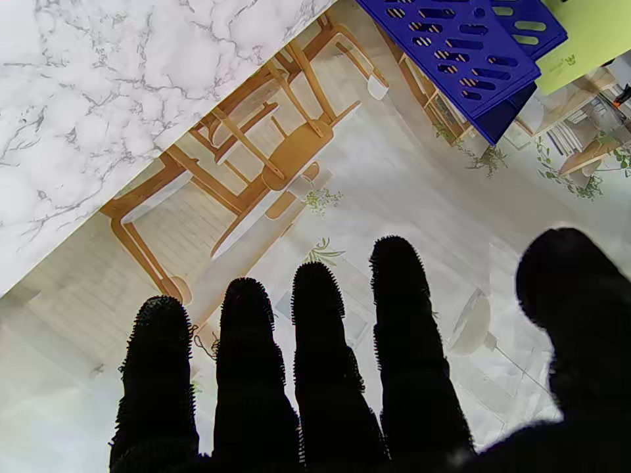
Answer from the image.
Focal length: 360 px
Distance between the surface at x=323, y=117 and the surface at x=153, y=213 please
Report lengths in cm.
approximately 34.8cm
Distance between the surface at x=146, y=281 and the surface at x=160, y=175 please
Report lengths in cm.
approximately 15.9cm
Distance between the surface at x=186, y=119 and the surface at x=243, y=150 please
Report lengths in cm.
approximately 19.1cm
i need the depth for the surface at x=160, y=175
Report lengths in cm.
approximately 55.5cm
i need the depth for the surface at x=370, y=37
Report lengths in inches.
approximately 29.7in
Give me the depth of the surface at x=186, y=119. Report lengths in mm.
approximately 431mm
